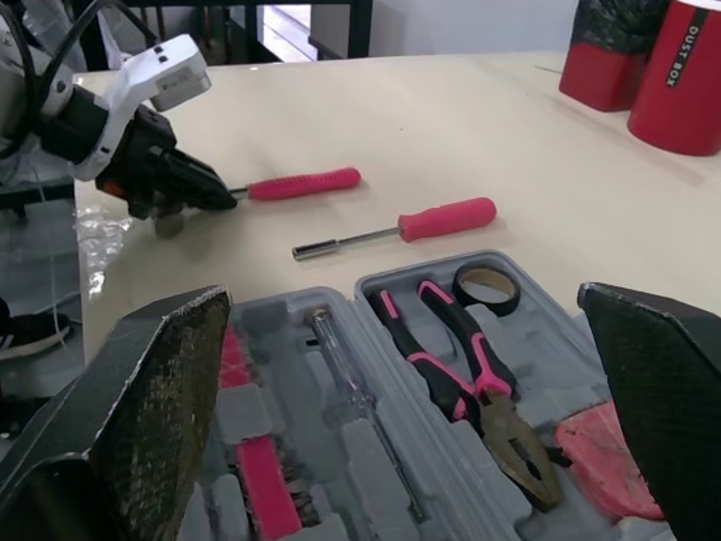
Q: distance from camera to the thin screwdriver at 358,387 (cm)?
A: About 26.5 cm.
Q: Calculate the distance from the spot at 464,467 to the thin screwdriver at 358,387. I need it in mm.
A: ~66 mm
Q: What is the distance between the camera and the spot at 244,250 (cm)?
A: The camera is 37.1 cm from the spot at 244,250.
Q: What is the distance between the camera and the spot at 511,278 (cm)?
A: 33.8 cm.
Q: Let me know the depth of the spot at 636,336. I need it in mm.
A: Roughly 82 mm from the viewpoint.
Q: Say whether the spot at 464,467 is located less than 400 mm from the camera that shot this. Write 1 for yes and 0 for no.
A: 1
